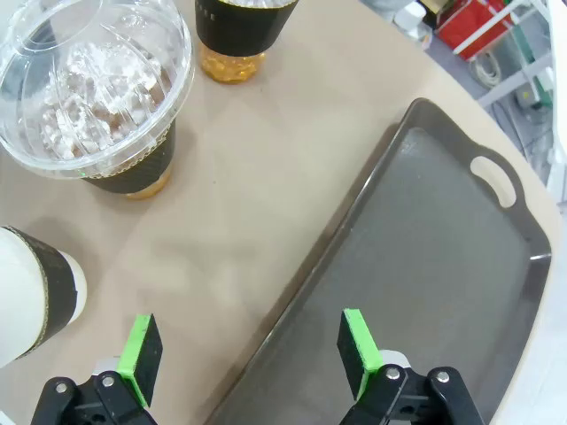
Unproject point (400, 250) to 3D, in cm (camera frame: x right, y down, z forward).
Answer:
(10.9, 2.8, 28.4)

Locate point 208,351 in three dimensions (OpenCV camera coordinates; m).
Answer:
(-0.059, 0.103, 0.232)

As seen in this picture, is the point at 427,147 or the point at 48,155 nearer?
the point at 48,155

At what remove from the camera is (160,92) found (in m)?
0.096

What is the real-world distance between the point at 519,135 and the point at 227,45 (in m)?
2.383

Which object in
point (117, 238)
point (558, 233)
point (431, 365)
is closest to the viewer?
point (117, 238)

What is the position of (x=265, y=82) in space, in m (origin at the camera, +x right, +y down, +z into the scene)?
(-0.017, -0.127, 0.278)

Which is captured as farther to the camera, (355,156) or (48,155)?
(355,156)

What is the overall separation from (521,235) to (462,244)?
12.6cm

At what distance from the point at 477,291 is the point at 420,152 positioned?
16.6 cm

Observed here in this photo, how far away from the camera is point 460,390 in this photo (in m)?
0.076

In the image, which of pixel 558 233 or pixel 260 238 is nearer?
pixel 260 238

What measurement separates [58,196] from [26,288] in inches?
5.39

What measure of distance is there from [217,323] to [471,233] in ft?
0.912

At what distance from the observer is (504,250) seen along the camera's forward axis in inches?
12.82

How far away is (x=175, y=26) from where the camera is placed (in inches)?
3.83

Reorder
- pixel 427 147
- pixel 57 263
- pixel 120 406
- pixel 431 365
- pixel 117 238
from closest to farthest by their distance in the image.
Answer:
pixel 120 406 → pixel 57 263 → pixel 117 238 → pixel 431 365 → pixel 427 147

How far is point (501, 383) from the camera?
281 mm

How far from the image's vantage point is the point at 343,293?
0.263m

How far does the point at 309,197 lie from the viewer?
0.891ft

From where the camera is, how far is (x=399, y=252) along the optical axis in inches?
11.13

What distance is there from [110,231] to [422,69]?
1.233 ft

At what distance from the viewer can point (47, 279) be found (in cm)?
13.8
